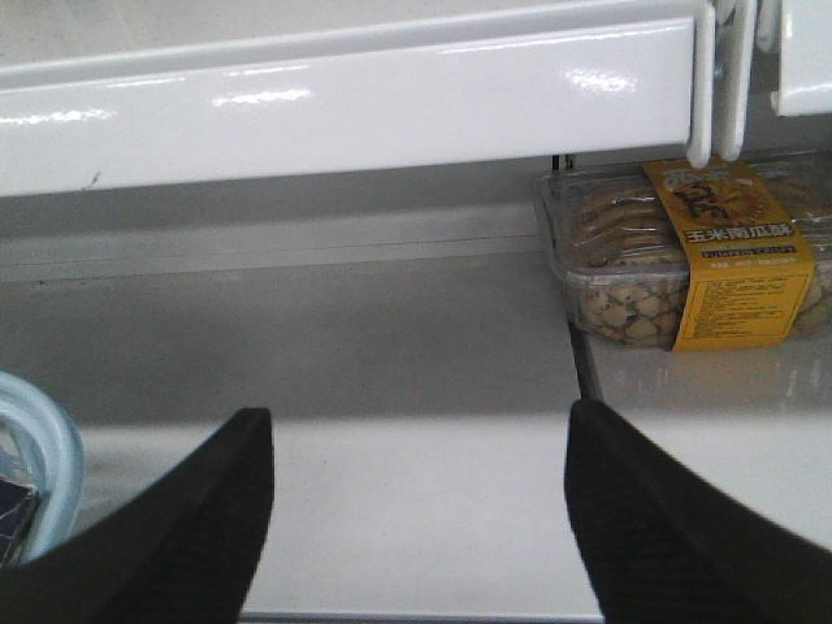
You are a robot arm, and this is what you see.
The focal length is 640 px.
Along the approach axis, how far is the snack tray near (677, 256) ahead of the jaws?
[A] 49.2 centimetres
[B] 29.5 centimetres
B
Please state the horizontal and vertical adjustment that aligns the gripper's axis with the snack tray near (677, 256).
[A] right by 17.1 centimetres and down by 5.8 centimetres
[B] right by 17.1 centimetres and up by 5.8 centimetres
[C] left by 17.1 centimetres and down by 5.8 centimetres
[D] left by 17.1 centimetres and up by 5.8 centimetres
A
